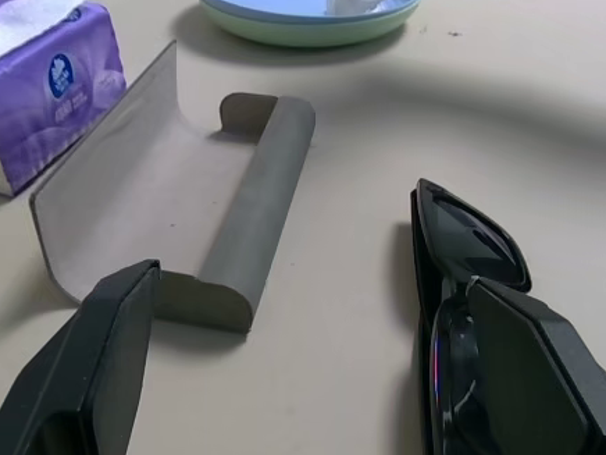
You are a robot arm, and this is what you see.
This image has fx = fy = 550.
What's the depth to pixel (289, 38)? (in cm) That's 43.6 cm.
Pixel (567, 77) is how far from the camera? (in cm) It's 42.8 cm away.
Report the depth value at pixel (509, 209). (in cm) Pixel (509, 209) sits about 29.9 cm away.
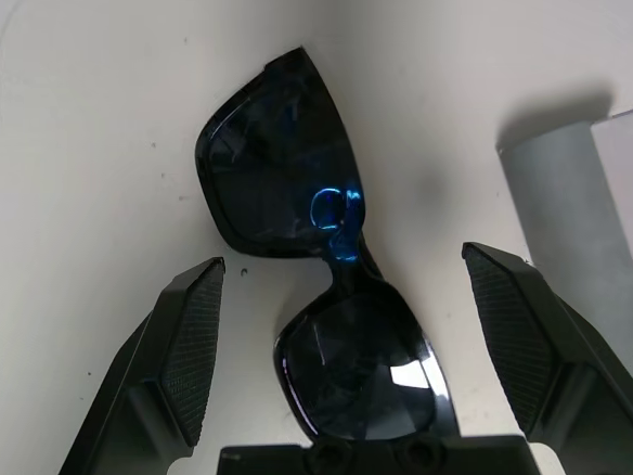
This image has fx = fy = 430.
What's the depth to pixel (180, 366)? (in cm) That's 8.9 cm.
Pixel (225, 416) is how far from the camera? (in cm) It's 15.6 cm away.
Report the depth value at pixel (565, 20). (in cm) Pixel (565, 20) sits about 18.3 cm away.
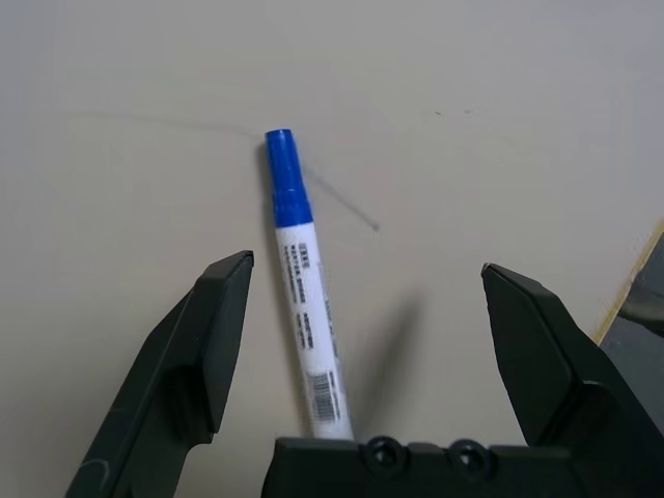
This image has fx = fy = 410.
What's the depth to pixel (150, 129)? (in cm) That's 16.1 cm.
Pixel (516, 314) is how far from the camera? (in cm) It's 10.3 cm away.
Report the depth value at pixel (562, 226). (in cm) Pixel (562, 226) sits about 18.1 cm away.
